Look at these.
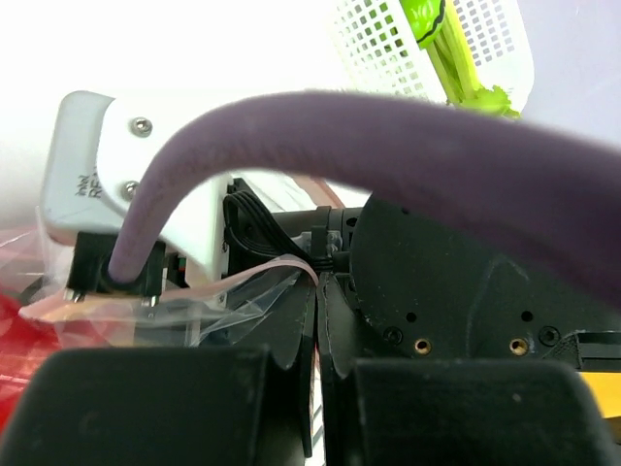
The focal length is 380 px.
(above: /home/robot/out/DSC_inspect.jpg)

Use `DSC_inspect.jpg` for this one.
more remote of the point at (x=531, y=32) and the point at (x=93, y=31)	the point at (x=531, y=32)
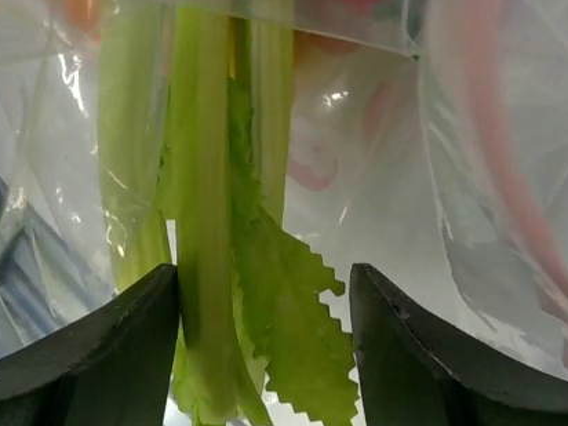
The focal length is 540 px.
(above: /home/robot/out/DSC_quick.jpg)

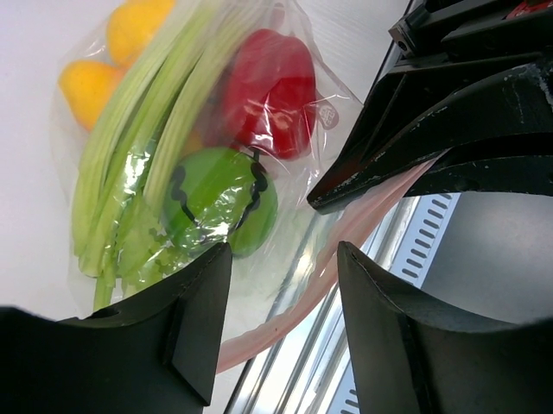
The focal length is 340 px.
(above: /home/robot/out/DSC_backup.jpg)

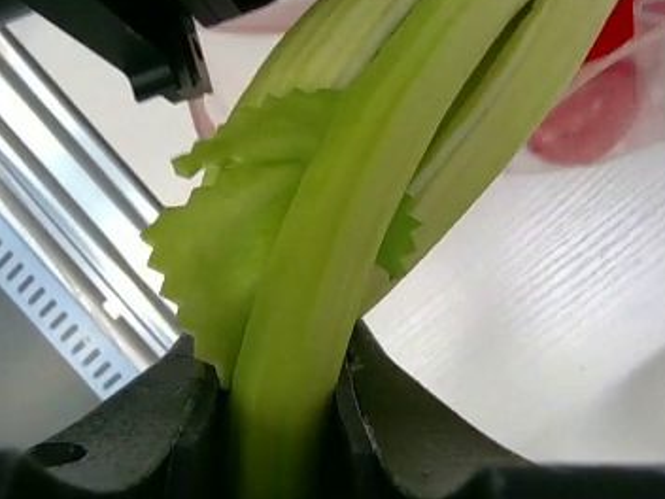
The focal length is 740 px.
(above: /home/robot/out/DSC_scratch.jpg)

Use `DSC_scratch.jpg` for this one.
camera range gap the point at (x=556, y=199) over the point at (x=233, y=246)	0.306 metres
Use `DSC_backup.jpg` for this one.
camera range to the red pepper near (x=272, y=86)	0.204 metres
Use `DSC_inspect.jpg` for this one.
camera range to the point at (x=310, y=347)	0.083 metres
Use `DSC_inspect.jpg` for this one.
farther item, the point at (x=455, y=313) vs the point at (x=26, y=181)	the point at (x=26, y=181)
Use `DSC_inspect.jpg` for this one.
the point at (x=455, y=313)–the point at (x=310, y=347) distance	0.049 metres
